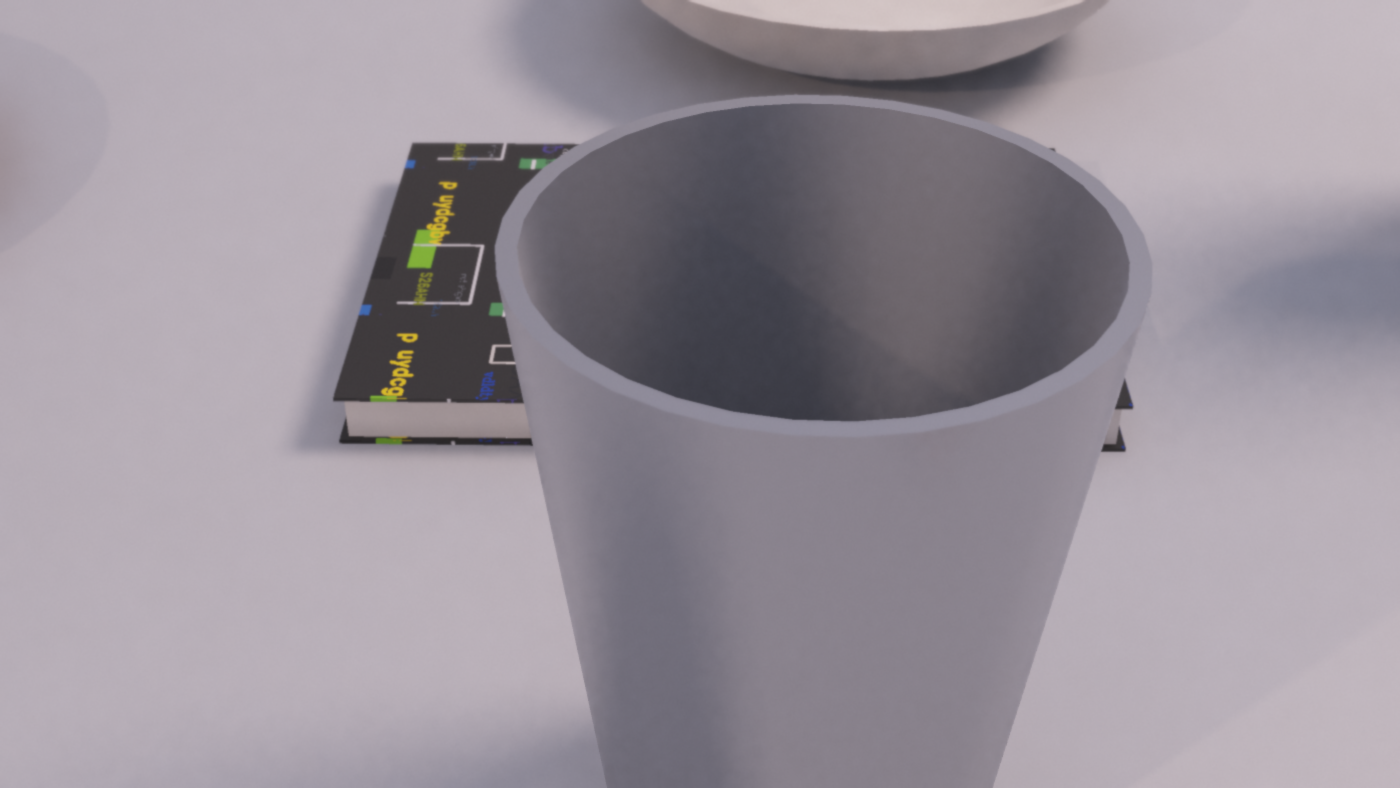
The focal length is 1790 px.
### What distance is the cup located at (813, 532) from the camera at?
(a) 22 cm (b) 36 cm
(a) 22 cm

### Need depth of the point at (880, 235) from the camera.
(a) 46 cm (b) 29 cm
(b) 29 cm

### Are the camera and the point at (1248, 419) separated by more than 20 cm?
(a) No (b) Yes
(b) Yes

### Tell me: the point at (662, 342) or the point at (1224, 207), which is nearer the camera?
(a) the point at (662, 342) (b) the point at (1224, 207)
(a) the point at (662, 342)

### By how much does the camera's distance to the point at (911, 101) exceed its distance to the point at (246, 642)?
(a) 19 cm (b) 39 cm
(a) 19 cm

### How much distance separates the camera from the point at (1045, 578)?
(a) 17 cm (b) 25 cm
(b) 25 cm

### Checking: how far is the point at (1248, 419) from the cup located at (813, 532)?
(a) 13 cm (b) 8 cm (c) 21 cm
(c) 21 cm

